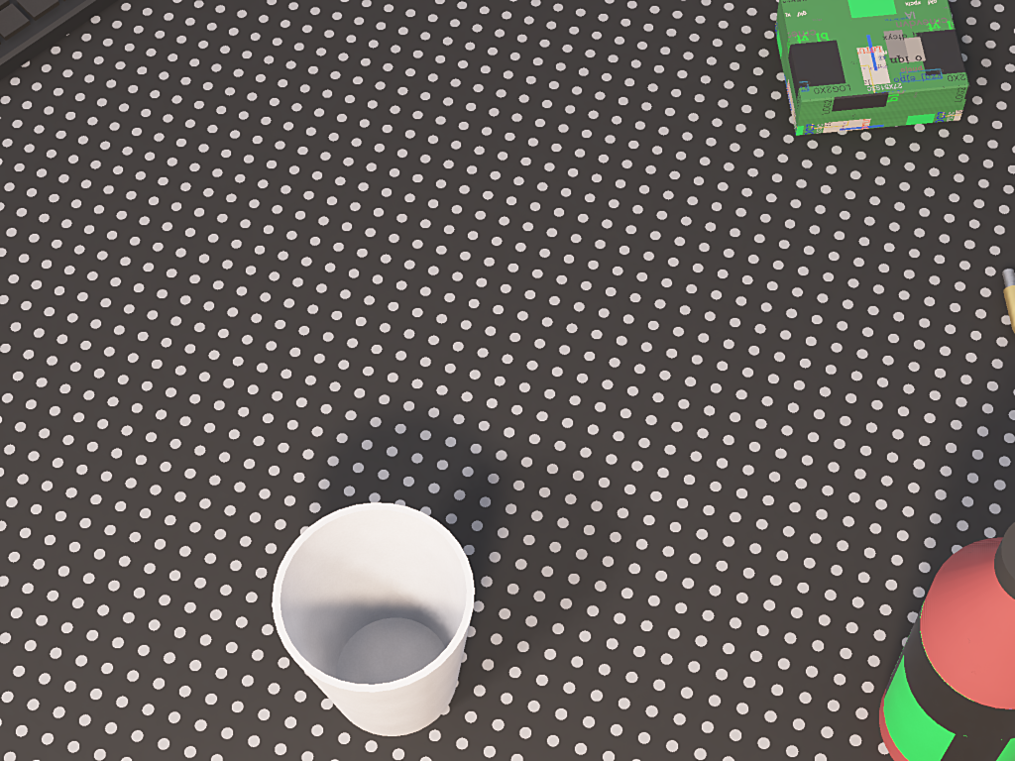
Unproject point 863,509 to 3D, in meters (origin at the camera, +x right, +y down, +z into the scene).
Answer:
(0.163, 0.059, 0.860)

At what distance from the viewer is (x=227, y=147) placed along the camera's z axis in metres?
0.968

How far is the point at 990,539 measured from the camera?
0.705 m

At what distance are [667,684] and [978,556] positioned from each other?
0.186 metres

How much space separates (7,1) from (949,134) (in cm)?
49.8

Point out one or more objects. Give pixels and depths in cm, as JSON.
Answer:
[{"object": "box", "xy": [869, 63], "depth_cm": 94.2}]

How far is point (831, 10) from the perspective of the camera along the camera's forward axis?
959mm

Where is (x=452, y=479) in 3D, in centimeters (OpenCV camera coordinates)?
(-2.6, 4.6, 87.5)

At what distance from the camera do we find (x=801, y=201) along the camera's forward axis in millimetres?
940

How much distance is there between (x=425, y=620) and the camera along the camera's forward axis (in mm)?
832

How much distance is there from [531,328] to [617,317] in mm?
42

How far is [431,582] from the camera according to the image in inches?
31.45

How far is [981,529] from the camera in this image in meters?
0.854

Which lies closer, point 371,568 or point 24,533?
point 371,568

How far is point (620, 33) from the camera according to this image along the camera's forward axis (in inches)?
39.14

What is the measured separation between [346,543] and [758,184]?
0.998ft

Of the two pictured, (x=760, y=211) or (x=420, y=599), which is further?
(x=760, y=211)

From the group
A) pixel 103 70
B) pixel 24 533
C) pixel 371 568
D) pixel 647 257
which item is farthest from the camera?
pixel 103 70
